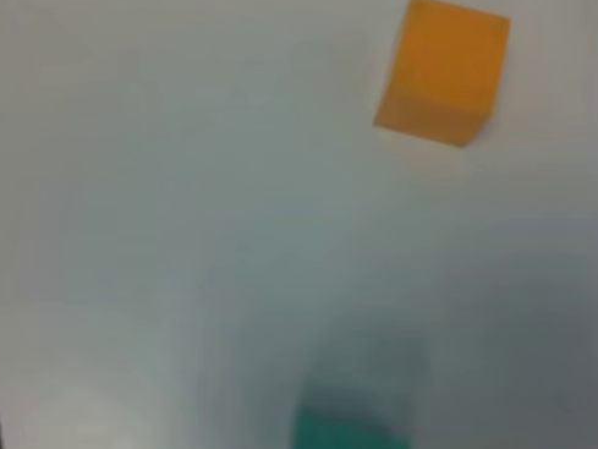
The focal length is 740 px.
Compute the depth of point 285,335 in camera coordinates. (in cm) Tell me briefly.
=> 30.5cm or so.
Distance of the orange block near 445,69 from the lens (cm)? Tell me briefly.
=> Depth: 28.8cm.
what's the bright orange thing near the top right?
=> It's a plain orange block.
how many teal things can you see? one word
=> One
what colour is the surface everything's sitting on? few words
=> Pale grey
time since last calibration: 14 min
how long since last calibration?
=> It's been 14 minutes since the last calibration.
